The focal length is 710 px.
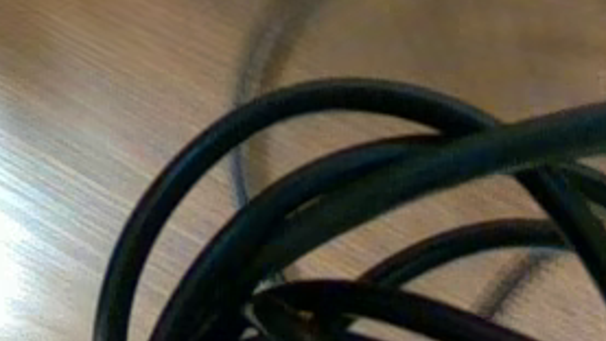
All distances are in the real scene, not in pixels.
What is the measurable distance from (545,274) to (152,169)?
9.3 cm

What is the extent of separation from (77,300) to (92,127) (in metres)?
0.048

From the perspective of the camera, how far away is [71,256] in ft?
0.613

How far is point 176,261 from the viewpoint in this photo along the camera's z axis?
0.597ft

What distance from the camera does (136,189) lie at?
0.179m

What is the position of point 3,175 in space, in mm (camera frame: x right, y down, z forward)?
(-84, 1, 189)

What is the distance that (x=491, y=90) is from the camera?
156 mm

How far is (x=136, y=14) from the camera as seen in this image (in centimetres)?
17.4

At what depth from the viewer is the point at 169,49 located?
0.567 feet

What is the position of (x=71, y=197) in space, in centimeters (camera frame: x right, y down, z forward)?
(-6.3, 0.7, 18.5)

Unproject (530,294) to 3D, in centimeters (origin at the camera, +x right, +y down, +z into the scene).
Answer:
(4.7, 2.7, 16.2)

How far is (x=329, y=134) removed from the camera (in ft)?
0.557

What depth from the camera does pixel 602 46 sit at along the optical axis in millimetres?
150

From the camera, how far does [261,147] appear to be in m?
0.173
